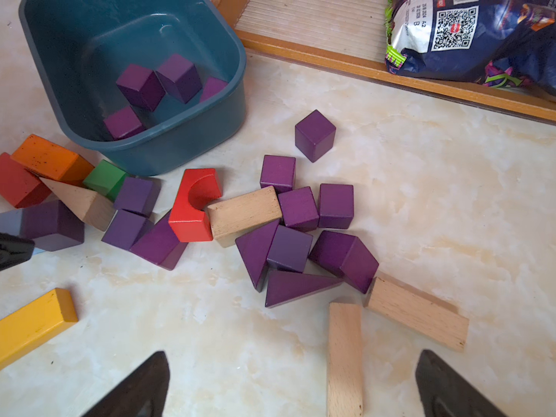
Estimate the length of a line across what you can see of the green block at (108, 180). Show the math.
Real size ≈ 3.3 cm
Edge pixels: (91, 171), (120, 187)
Size in pixels = √((120 − 91)² + (187 − 171)²) = 33 px
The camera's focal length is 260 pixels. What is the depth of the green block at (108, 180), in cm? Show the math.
Distance = focal length × real size ÷ size in pixels = 260 × 3.3 ÷ 33 = 26.0 cm
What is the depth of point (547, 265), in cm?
22.8
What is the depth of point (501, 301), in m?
0.217
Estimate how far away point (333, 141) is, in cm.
26.1
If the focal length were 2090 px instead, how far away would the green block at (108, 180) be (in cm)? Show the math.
Distance = focal length × real size ÷ size in pixels = 2090 × 3.3 ÷ 33 = 209.0 cm
